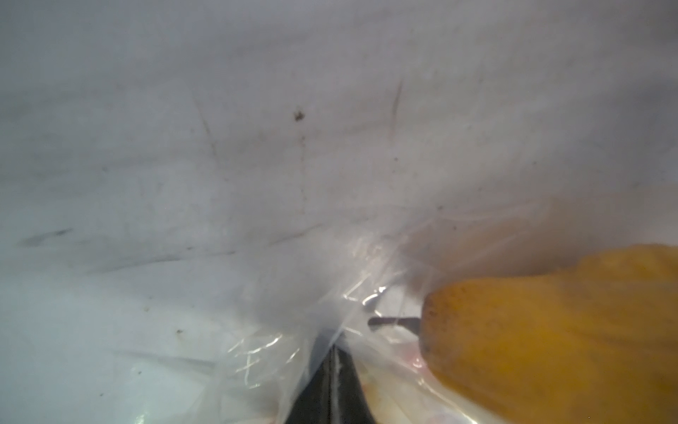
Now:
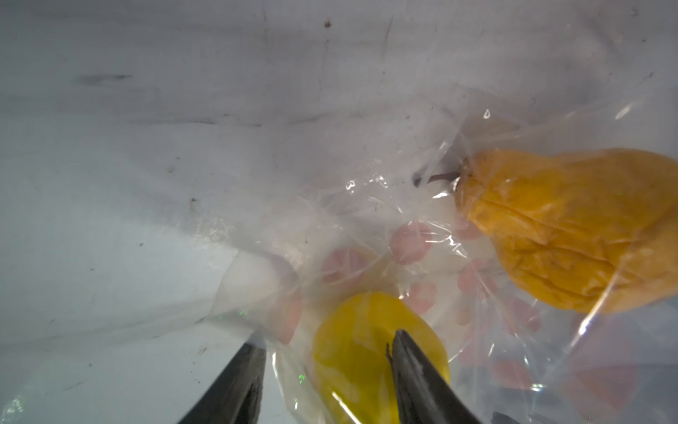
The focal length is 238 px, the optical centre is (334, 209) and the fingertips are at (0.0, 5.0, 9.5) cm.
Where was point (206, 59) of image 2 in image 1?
[146, 195]
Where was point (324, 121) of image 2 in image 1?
[317, 233]
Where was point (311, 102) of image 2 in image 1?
[293, 216]
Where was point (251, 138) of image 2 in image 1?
[227, 266]
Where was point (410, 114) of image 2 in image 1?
[444, 203]
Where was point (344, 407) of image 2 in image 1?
out of view
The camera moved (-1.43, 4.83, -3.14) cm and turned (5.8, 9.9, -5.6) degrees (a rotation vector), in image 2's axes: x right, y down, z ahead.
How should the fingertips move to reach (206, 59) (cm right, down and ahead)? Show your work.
Same point in image 1: (146, 195)
Lens distortion: small
Corrected for the turn = (146, 195) rotated by (-5.8, -9.9, 5.6) degrees = (71, 195)
Shift in y = 195 - 59 = 136 px
Pixels from centre = 195 - 209 = -14 px
Depth = (focal length * move down - pixels from centre * move ahead) / shift = (238 * 4.83 - (-14) * (-3.14)) / 136 = (1149.54 - 43.96) / 136 = 1105.58 / 136 = 8.1 cm
Right of the camera ≈ -4.4 cm
Down from the camera ≈ -4.8 cm
From the fingertips = (right, down, depth) - fingertips = (-4.4, -4.8, 8.1) - (0.0, 5.0, 9.5) = (-4.4, -9.8, -1.4) cm
Would the fingertips close on that exact spot? no
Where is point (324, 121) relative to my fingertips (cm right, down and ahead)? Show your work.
Same point in image 1: (317, 233)
Lens distortion: small
Corrected for the turn = (317, 233) rotated by (-5.8, -9.9, 5.6) degrees = (271, 255)
Shift in y = 255 - 121 = 134 px
Pixels from centre = 255 - 209 = 46 px
Depth = (focal length * move down - pixels from centre * move ahead) / shift = (238 * 4.83 - 46 * (-3.14)) / 134 = (1149.54 - (-144.44)) / 134 = 1293.98 / 134 = 9.7 cm
Right of the camera ≈ -0.4 cm
Down from the camera ≈ -3.3 cm
From the fingertips = (right, down, depth) - fingertips = (-0.4, -3.3, 9.7) - (0.0, 5.0, 9.5) = (-0.4, -8.3, 0.2) cm
Would the fingertips close on that exact spot? no
